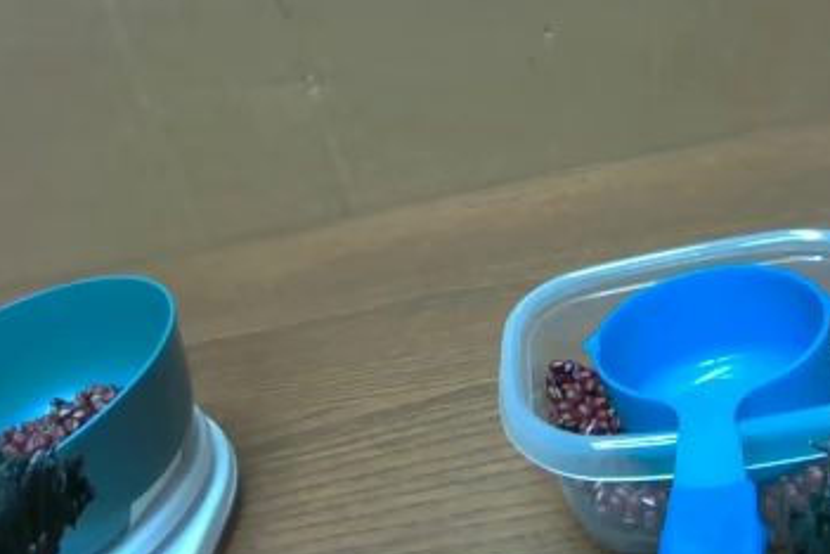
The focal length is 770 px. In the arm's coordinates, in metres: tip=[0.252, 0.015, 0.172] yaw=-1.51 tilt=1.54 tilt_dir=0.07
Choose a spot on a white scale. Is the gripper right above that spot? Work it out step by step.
White scale: pixel (178, 512)
Going straight down, the gripper lands: below the picture
Gap right in the picture ≈ -0.160 m
Gap up in the picture ≈ 0.169 m
Picture right, in the arm's axes = (cos(yaw), sin(yaw)) = (cos(-1.51), sin(-1.51)) = (0.061, -0.998)
Picture up, in the arm's axes = (-sin(yaw), cos(yaw)) = (0.998, 0.061)
Move = gap right × picture right + gap up × picture up = -0.160 × (0.061, -0.998) + 0.169 × (0.998, 0.061) = (0.159, 0.170) m
Goal = tip + move = (0.252, 0.015) + (0.159, 0.170) = (0.411, 0.185) m
Length of the move = √(0.159² + 0.170²) = 0.233 m
Lined up (within 0.02 m)? 0.233 ≥ 0.02, so no
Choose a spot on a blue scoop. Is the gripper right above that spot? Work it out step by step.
Blue scoop: pixel (710, 413)
Going straight down, the gripper lands: below the picture
Gap right in the picture ≈ 0.058 m
Gap up in the picture ≈ 0.121 m
Picture right, in the arm's axes = (cos(yaw), sin(yaw)) = (cos(-1.51), sin(-1.51)) = (0.061, -0.998)
Picture up, in the arm's axes = (-sin(yaw), cos(yaw)) = (0.998, 0.061)
Move = gap right × picture right + gap up × picture up = 0.058 × (0.061, -0.998) + 0.121 × (0.998, 0.061) = (0.124, -0.051) m
Goal = tip + move = (0.252, 0.015) + (0.124, -0.051) = (0.376, -0.036) m
Length of the move = √(0.124² + (-0.051)²) = 0.134 m
Lined up (within 0.02 m)? 0.134 ≥ 0.02, so no
